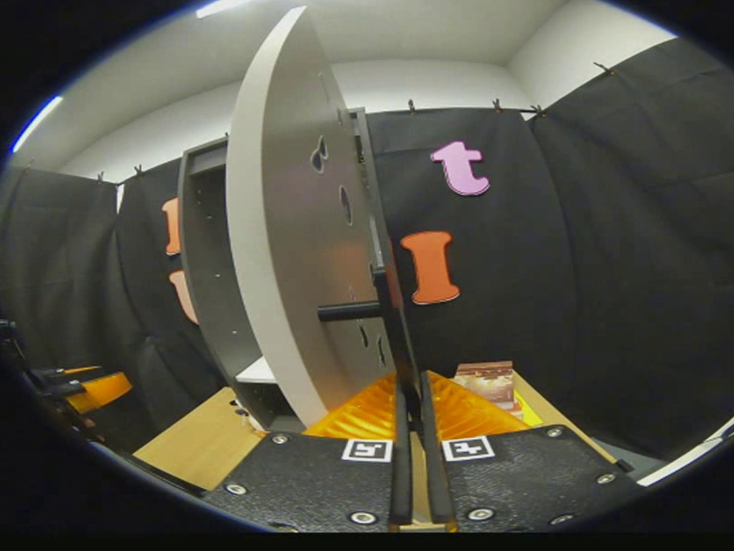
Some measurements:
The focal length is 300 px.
(1) I'd like the distance from the camera to the surface at (x=249, y=274).
Solution: 8.8 centimetres.
(2) What's the z-distance of the surface at (x=478, y=474) from the camera?
Solution: 4.7 centimetres.
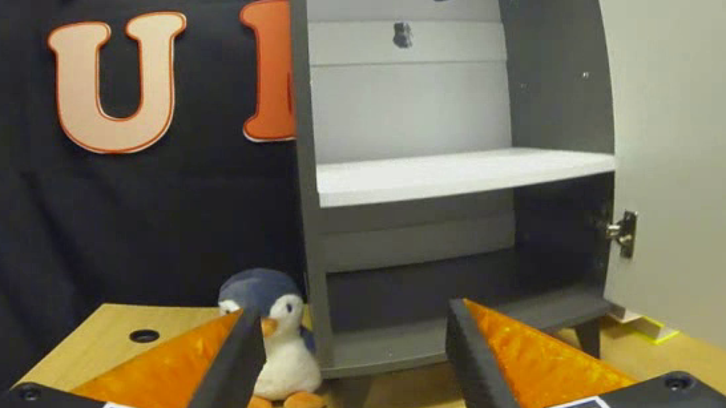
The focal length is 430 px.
(3) I'd like the distance from the camera to the small toy penguin at (x=283, y=354).
Solution: 49.0 centimetres.
(4) What's the z-distance of the surface at (x=293, y=286) from the camera?
Solution: 49.5 centimetres.
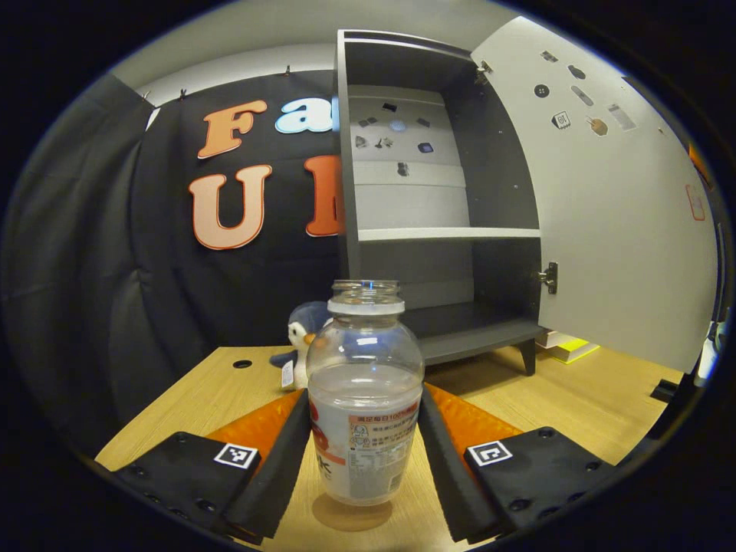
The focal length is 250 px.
(5) I'd like the distance from the camera to the small penguin toy at (x=299, y=346).
Solution: 39.5 centimetres.
(6) What's the z-distance of the white shelf at (x=448, y=232) from the camera?
Solution: 31.9 centimetres.
